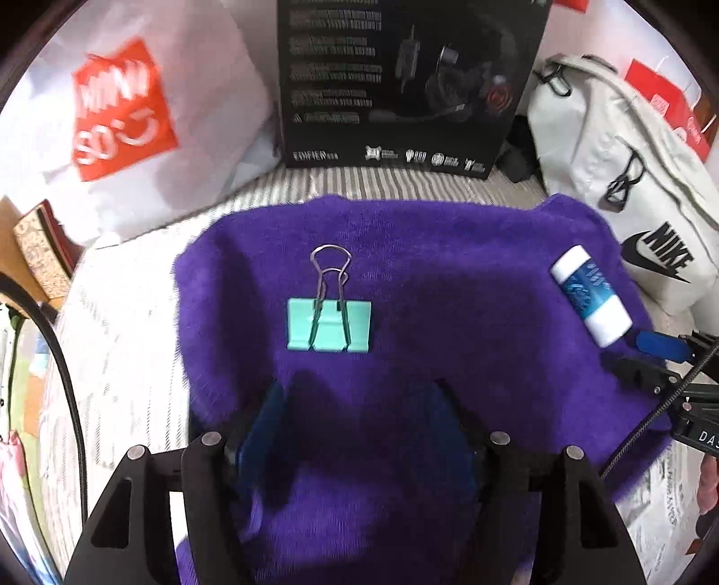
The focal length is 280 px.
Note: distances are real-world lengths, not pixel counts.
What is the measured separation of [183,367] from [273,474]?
0.065 m

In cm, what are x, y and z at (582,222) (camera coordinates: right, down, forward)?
(20.6, -8.2, 17.8)

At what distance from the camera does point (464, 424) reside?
0.080 metres

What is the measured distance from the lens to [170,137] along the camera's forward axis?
0.113m

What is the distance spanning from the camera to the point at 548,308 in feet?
0.553

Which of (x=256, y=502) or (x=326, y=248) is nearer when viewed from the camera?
(x=256, y=502)

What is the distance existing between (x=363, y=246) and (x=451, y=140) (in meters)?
0.152

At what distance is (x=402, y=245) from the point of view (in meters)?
0.172

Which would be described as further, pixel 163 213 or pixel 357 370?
pixel 163 213

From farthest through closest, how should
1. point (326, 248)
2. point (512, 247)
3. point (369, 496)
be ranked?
point (512, 247)
point (326, 248)
point (369, 496)

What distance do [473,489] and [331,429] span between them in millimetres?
79

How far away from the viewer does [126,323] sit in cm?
14.9

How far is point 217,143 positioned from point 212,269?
0.104 meters

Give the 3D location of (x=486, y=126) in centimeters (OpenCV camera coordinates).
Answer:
(12.2, -17.3, 19.2)

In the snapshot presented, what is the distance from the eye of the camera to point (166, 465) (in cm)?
6.2

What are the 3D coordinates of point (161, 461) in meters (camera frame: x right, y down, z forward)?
(-0.063, 0.048, 0.063)

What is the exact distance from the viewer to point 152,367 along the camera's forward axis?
0.137 meters

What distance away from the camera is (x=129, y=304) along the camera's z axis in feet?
0.510

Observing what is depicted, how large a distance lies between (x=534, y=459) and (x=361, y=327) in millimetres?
100

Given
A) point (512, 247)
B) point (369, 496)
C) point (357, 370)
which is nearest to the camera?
point (369, 496)

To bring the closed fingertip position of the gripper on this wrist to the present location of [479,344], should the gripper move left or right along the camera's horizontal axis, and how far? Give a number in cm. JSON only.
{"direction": "right", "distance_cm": 7.4}

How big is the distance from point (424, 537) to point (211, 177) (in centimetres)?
27.0

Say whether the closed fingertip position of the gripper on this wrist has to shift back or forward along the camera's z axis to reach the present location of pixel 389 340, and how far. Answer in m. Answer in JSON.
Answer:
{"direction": "forward", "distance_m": 0.020}

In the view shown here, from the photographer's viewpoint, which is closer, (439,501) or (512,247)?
(439,501)

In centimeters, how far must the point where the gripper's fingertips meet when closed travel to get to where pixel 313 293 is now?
6.0

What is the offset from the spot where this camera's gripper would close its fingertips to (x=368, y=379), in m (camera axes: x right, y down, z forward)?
(0.007, 0.000, 0.008)

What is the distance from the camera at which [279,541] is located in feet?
0.308
